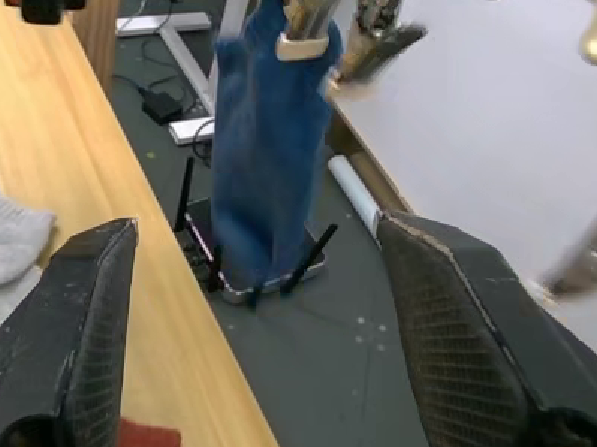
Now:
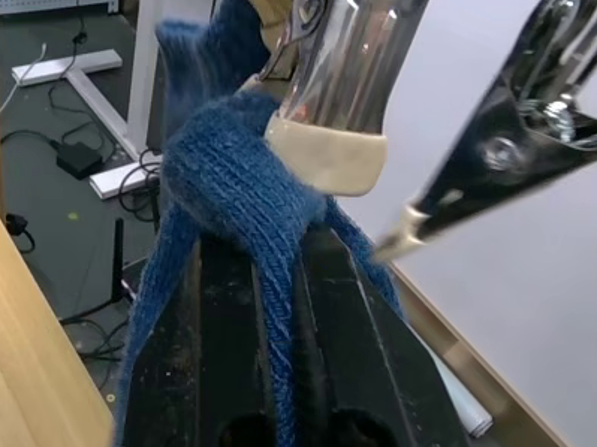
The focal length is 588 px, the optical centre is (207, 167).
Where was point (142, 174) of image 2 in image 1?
[213, 127]
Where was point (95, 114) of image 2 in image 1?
[180, 69]
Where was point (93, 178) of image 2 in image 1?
[172, 125]
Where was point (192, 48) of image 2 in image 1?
moved
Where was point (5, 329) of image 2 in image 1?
[112, 177]
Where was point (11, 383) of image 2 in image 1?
[113, 207]
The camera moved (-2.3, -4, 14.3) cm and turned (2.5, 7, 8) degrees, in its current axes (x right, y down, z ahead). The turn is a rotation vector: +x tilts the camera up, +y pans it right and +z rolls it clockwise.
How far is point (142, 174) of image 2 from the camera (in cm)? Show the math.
Same point in image 1: (213, 127)
Lens distortion: small
Without the rotation = (213, 127) rotated by (-2.5, -7, -8) degrees = (137, 157)
Disparity in y = 157 - 174 = -17 px
Pixels from centre = 157 - 167 = -10 px
Depth = (focal length * move down - pixels from centre * move ahead) / disparity = (588 * (-4) - (-10) * 14.3) / (-17) = (-2352 - (-143)) / (-17) = -2209 / (-17) = 129.9 cm
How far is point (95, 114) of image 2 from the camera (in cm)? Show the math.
Same point in image 1: (180, 69)
Lens distortion: small
Without the rotation = (180, 69) rotated by (-2.5, -7, -8) degrees = (96, 104)
Disparity in y = 104 - 114 = -10 px
Pixels from centre = 104 - 167 = -63 px
Depth = (focal length * move down - pixels from centre * move ahead) / disparity = (588 * (-4) - (-63) * 14.3) / (-10) = (-2352 - (-900.9)) / (-10) = -1451.1 / (-10) = 145.1 cm
